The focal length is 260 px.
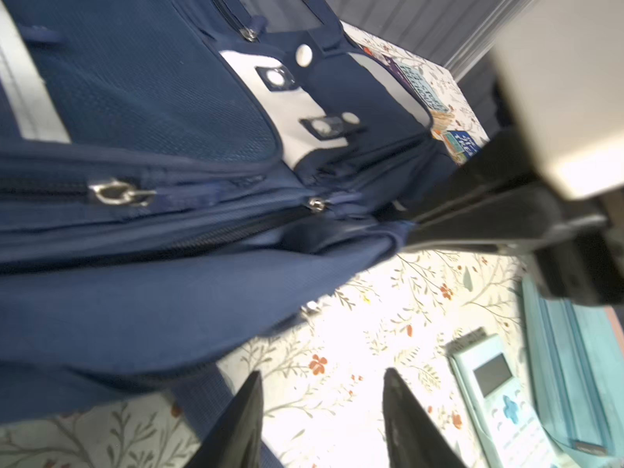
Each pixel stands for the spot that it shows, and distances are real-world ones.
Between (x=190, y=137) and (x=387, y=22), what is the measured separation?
592 mm

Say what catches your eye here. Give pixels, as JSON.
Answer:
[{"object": "student bag", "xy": [150, 284]}]

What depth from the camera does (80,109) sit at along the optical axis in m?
0.10

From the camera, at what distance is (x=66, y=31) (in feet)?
0.42

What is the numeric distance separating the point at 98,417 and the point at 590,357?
1.409 ft

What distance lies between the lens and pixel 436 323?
0.869ft

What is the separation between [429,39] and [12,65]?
716 mm

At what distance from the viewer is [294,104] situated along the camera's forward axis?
19.7cm

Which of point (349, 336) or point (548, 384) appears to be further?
point (548, 384)

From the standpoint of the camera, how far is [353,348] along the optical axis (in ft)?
0.69

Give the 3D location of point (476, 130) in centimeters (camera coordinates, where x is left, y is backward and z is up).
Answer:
(-35.5, -55.0, 20.7)

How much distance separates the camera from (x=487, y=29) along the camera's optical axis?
592 millimetres

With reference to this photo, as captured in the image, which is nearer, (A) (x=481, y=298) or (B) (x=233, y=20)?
(B) (x=233, y=20)

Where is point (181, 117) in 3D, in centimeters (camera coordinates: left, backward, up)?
(5.9, -12.3, 5.0)

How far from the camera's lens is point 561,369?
0.909 ft

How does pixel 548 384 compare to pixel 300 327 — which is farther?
pixel 548 384

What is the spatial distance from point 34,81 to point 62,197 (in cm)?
5.0

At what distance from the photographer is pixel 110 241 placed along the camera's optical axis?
0.09 m
